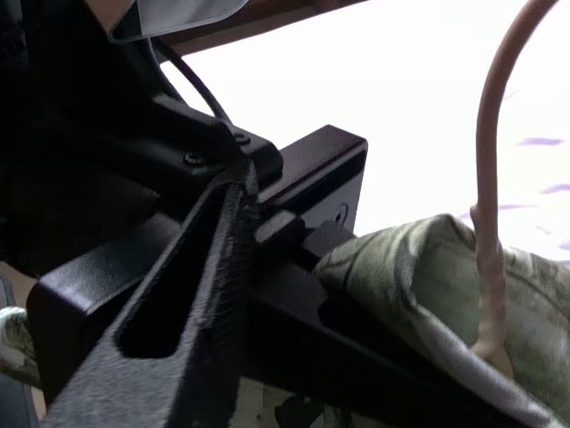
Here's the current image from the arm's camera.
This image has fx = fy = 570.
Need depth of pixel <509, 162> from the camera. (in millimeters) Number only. 569
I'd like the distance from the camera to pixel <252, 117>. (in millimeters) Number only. 649
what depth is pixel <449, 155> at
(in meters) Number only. 0.582
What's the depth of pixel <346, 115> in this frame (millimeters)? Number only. 630
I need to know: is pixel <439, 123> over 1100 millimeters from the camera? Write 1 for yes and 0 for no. 0
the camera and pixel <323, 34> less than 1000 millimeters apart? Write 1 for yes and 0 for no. 1
